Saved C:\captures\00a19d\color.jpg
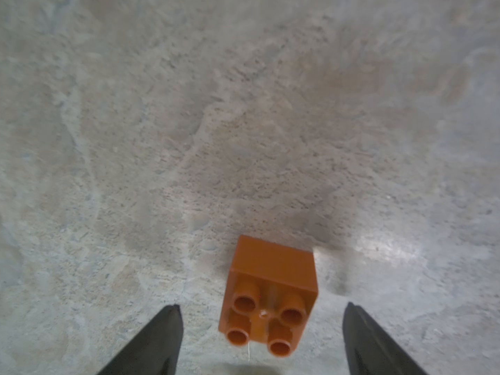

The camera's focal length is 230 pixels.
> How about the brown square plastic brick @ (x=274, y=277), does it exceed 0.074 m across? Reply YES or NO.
NO
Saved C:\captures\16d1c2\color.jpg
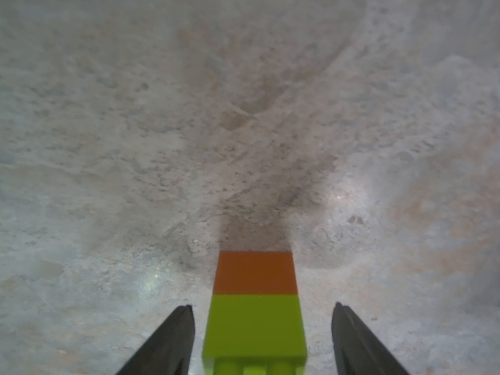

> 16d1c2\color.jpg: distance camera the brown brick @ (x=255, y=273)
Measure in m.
Around 0.09 m
